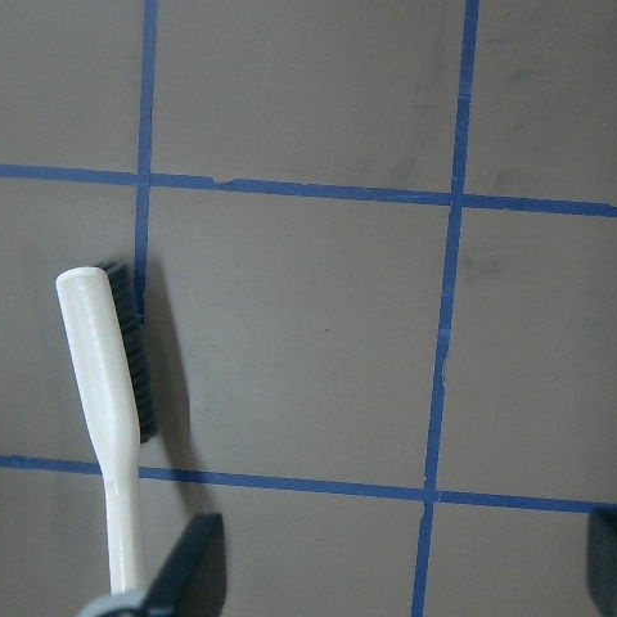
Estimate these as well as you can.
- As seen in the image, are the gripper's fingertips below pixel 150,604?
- No.
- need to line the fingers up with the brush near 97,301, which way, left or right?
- Left.
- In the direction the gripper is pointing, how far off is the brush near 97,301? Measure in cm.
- 26.4 centimetres.
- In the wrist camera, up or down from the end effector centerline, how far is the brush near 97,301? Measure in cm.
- 3.7 centimetres up.
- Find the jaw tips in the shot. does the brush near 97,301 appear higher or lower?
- Higher.
